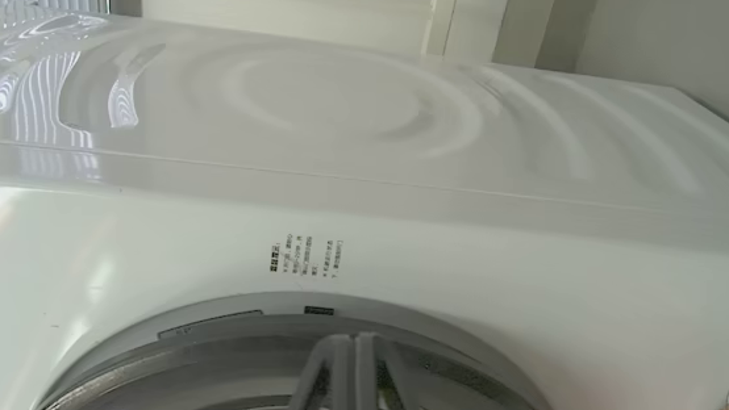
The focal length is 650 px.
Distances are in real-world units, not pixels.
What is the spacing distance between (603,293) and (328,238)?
0.19 metres

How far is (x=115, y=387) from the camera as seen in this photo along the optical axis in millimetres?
412

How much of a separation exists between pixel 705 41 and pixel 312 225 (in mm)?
669

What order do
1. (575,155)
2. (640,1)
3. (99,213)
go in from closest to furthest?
(99,213)
(575,155)
(640,1)

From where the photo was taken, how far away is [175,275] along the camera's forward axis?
420 mm

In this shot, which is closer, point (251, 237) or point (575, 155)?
point (251, 237)

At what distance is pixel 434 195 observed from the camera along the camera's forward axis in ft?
1.53

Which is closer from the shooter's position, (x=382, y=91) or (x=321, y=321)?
(x=321, y=321)

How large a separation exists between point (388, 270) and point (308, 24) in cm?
99.7

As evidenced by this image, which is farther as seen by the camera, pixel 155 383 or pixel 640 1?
pixel 640 1

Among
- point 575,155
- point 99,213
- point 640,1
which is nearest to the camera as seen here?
point 99,213

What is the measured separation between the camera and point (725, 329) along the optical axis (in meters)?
0.47

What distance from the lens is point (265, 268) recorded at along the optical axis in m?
0.42

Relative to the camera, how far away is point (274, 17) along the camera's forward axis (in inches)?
52.47

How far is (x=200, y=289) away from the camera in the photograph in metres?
0.42

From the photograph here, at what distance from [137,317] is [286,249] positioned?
11.4cm

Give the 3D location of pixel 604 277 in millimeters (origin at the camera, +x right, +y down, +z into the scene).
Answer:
(162, 51, 443)

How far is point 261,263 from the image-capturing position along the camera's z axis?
421 mm

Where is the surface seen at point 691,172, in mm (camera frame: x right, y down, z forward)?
(287, -27, 592)

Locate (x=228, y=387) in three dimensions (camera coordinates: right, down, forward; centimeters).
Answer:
(-9.6, 12.8, 43.4)

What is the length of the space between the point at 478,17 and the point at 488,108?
0.76 meters

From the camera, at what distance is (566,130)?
25.49 inches

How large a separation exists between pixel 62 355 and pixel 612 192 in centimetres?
43.0
